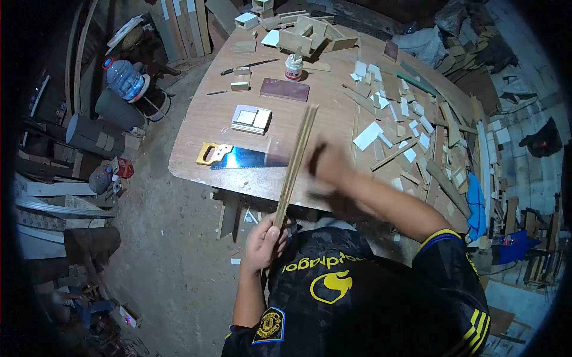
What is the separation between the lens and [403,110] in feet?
2.62

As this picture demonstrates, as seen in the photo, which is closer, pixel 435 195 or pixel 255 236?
pixel 255 236

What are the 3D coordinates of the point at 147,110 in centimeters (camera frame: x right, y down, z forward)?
(-156.7, -78.6, 134.0)

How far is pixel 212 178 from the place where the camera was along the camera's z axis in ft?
2.26

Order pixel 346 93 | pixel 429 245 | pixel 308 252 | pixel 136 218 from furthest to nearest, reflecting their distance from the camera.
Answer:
pixel 136 218 → pixel 346 93 → pixel 308 252 → pixel 429 245

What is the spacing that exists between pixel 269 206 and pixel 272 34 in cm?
119.2

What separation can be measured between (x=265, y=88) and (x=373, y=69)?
0.61 meters

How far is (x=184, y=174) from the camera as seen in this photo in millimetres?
684

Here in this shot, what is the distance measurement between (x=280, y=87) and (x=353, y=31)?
0.78m

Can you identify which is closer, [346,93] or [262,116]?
[262,116]

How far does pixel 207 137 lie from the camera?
0.71 metres

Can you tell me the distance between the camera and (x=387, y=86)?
0.81 m

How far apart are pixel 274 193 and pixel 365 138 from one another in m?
0.47

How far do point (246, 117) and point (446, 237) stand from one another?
0.76 metres

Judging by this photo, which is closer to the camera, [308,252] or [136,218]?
[308,252]

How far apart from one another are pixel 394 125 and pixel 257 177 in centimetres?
70.5

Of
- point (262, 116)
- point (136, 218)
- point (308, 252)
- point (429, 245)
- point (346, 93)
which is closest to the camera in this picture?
point (429, 245)

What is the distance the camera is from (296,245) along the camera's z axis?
1.597 feet

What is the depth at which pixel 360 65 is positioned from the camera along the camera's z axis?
816mm

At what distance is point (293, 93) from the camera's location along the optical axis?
75.0 cm

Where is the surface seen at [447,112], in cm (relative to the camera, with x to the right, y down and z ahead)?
(90.7, -43.2, 75.2)

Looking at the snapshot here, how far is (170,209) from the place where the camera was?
137.3 centimetres

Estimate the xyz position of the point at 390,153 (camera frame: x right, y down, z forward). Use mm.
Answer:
(442, -149, 771)
